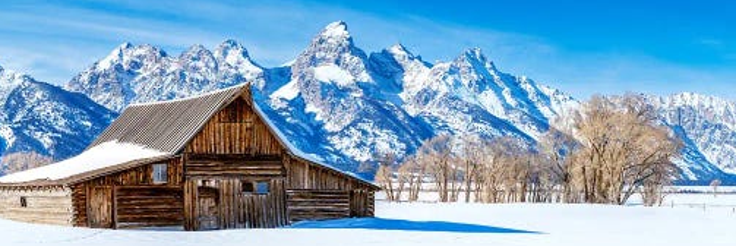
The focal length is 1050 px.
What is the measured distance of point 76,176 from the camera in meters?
44.5

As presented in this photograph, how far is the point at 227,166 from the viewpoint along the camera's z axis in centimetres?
4782

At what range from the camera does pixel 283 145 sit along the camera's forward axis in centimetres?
4926

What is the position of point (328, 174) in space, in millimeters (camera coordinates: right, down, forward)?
(-1925, 2528, 51201)

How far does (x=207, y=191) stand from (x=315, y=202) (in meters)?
5.74

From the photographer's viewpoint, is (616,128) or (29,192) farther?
(616,128)

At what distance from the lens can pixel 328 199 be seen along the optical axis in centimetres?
5111

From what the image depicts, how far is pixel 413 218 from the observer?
62.1 meters

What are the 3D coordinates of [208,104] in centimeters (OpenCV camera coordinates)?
(-750, -86, 4916)

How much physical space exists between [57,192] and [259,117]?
387 inches

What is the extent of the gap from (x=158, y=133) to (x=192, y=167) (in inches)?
158

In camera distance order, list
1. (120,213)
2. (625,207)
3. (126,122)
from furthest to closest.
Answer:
1. (625,207)
2. (126,122)
3. (120,213)

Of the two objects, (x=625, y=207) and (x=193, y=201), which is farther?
(x=625, y=207)

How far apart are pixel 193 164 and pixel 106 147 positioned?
9.53 metres

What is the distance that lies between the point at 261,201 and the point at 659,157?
41371mm

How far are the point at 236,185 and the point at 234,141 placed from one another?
2.03 meters

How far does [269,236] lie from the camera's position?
42.7m

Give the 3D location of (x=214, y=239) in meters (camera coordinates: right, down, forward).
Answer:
(-6.01, 4.55, 40.90)

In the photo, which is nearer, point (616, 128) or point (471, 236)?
point (471, 236)

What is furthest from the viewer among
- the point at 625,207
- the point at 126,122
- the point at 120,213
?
the point at 625,207

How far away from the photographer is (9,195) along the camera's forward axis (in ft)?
171

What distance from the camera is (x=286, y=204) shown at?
49.4 meters

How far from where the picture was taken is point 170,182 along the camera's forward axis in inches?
1836
